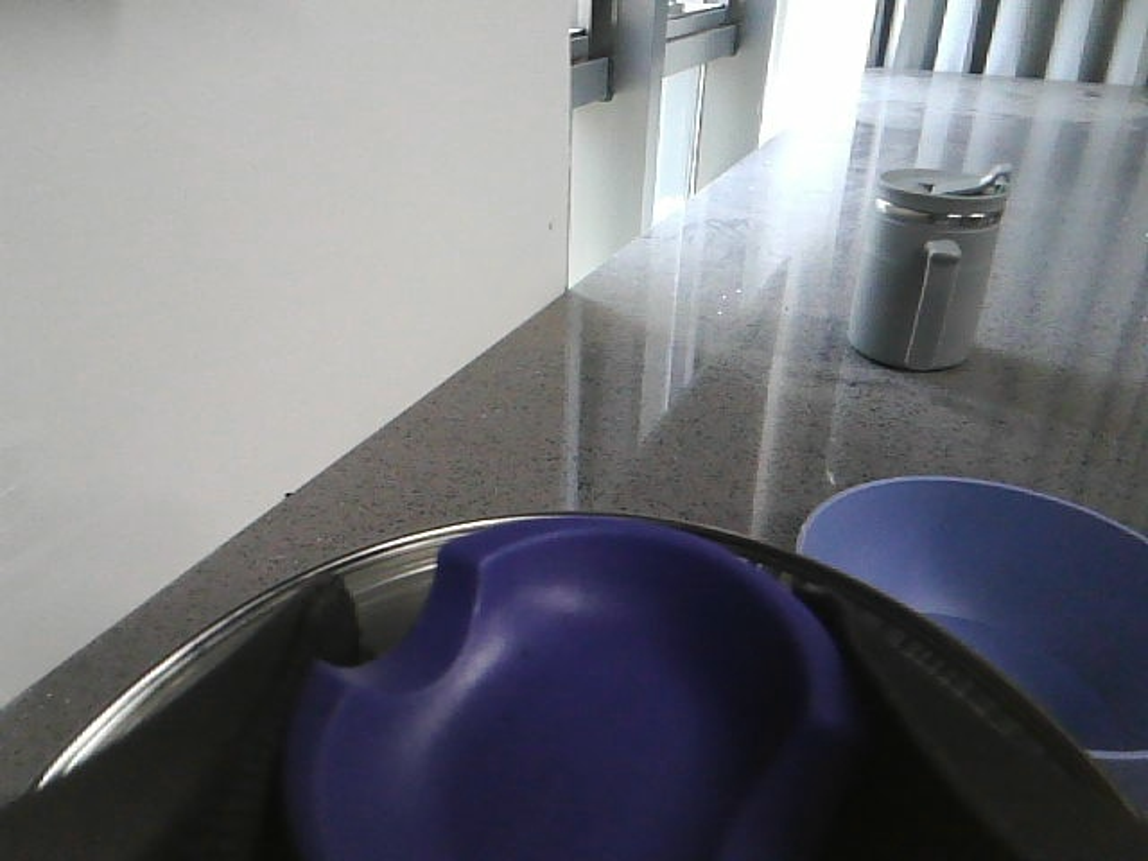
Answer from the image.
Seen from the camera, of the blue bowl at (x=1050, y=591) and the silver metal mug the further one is the silver metal mug.
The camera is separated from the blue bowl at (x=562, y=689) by 10.4 centimetres.
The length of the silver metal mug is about 14.3 centimetres.
